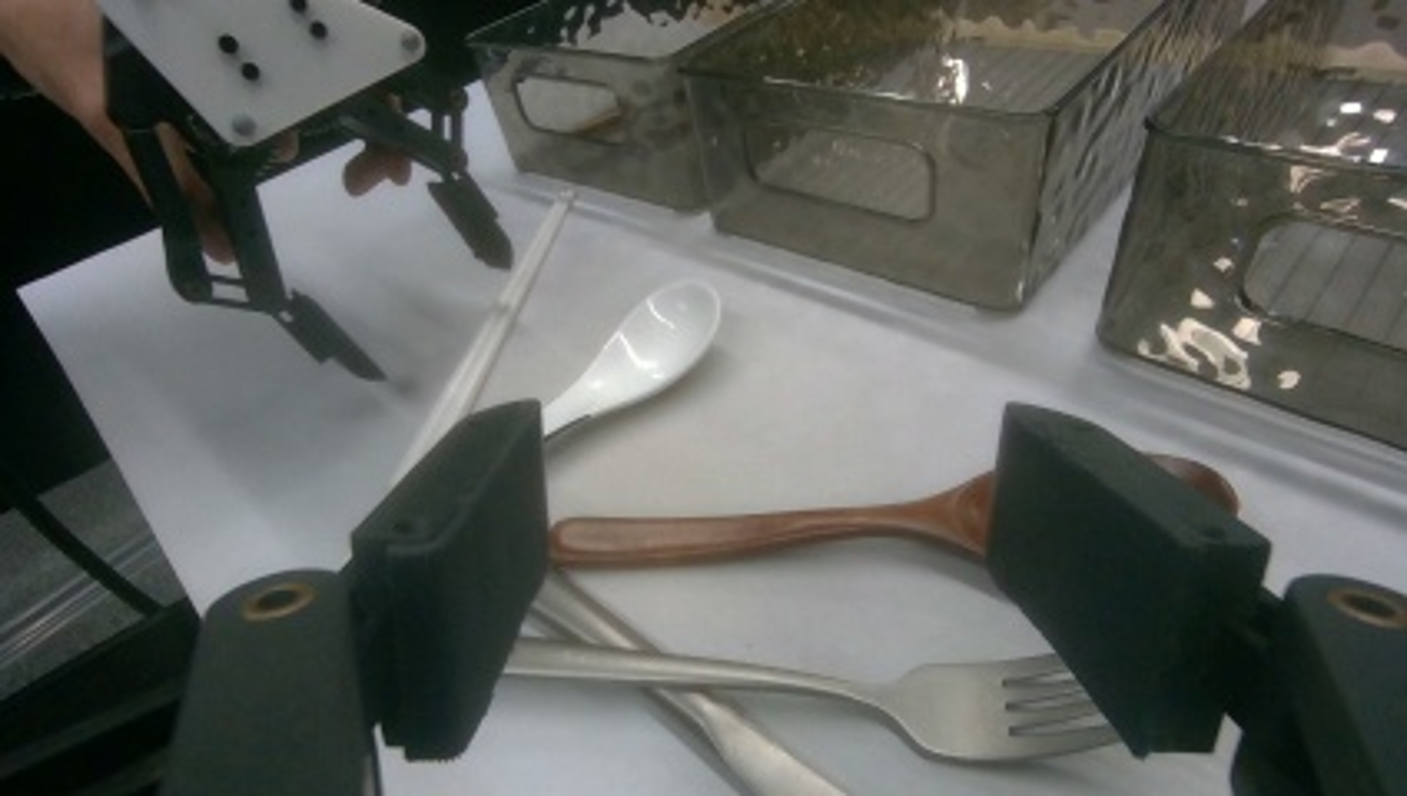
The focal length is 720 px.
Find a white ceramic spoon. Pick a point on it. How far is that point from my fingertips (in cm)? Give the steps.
Where the fingertips would meet: at (759, 440), depth ~ 11.2 cm
White ceramic spoon: at (662, 339), depth ~ 27.2 cm
Forward = object depth - fingertip depth = 27.2 - 11.2 = 16.0 cm
Right of the fingertips ~ -2.4 cm
Down from the fingertips ~ -2.9 cm
Straight-line distance = sqrt(forward**2 + right**2 + down**2) = sqrt(16.0**2 + (-2.4)**2 + (-2.9)**2) = 16.4 cm
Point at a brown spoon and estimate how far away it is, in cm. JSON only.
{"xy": [944, 519], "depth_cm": 19.4}
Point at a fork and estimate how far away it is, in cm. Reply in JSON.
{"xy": [990, 711], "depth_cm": 16.3}
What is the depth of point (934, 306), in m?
0.277
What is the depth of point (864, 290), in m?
0.291
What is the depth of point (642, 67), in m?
0.316
